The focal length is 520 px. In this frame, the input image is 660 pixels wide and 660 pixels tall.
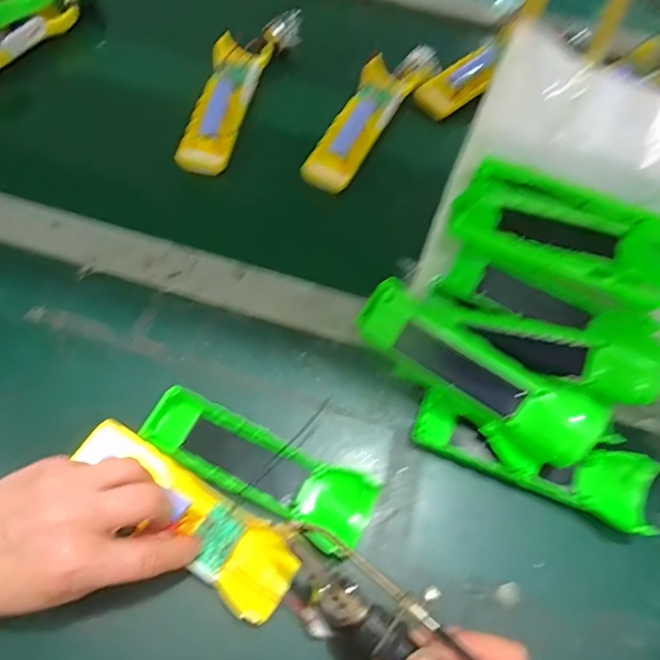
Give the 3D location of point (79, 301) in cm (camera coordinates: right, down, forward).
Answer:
(-19.9, -2.3, 41.1)

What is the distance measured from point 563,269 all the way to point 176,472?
1.000 ft

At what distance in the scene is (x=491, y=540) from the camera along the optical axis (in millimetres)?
353

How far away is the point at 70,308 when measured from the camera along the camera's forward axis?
1.336 feet

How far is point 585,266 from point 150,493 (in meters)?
0.32

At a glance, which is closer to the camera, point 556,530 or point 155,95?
point 556,530

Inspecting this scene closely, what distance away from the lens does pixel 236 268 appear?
43.3 centimetres

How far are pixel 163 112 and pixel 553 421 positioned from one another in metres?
0.61

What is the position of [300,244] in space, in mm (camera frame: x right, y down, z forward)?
(-50, -145, 873)

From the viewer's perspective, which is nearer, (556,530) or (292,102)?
(556,530)

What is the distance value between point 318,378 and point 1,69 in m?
0.46

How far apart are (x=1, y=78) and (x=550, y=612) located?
2.233ft

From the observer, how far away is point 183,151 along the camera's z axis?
470mm

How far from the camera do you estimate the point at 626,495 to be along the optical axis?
0.36 meters

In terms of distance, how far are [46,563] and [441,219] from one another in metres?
0.34

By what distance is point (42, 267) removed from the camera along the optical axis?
1.381 feet

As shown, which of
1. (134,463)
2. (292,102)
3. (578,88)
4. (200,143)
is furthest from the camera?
(292,102)

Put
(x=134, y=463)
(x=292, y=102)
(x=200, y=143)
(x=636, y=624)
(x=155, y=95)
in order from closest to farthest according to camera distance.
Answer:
(x=134, y=463) < (x=636, y=624) < (x=200, y=143) < (x=155, y=95) < (x=292, y=102)

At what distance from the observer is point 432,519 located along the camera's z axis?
1.170 feet

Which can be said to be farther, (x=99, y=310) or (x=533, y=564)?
(x=99, y=310)

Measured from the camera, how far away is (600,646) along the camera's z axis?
329 mm

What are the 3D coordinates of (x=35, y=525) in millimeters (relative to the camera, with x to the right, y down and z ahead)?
(-141, 94, 247)

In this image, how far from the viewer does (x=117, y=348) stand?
0.39 metres
